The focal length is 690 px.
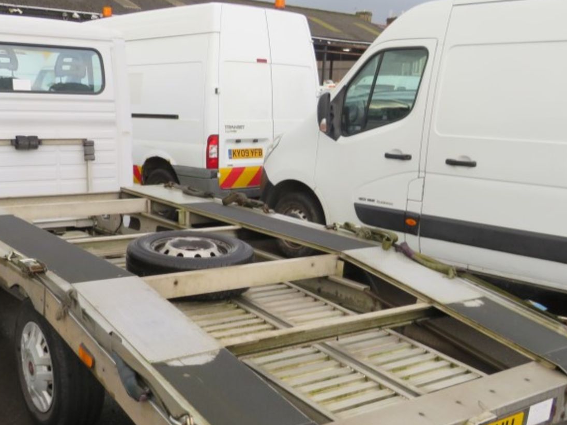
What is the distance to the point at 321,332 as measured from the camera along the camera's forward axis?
3.00 meters

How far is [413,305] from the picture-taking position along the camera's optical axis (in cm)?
339

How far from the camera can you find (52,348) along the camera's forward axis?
3.10 m

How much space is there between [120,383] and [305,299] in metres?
1.91

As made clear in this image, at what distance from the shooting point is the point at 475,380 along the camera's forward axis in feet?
8.90

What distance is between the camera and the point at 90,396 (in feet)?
10.4

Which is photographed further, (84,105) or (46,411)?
(84,105)

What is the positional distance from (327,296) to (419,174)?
6.92ft

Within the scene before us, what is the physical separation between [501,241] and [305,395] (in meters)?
3.06

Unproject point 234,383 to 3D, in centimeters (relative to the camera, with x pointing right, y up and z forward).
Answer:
(-17, -59, 233)

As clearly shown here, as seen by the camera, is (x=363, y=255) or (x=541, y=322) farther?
(x=363, y=255)

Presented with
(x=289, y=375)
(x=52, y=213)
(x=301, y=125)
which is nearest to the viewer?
(x=289, y=375)

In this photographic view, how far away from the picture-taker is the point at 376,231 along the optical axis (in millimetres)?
4297

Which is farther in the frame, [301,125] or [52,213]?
[301,125]

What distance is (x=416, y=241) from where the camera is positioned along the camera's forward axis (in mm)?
5938

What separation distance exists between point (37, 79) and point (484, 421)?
4.71 meters

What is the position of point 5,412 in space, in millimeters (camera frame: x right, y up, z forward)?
(-1529, -1101, 3643)

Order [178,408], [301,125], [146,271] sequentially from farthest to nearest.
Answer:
[301,125]
[146,271]
[178,408]

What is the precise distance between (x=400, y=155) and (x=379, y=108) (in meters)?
0.52

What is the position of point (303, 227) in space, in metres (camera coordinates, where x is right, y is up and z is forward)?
(0.13, -0.10, 4.63)

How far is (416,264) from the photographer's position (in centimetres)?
389

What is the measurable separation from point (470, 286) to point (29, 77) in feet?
13.1

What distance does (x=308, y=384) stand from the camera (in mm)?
2952
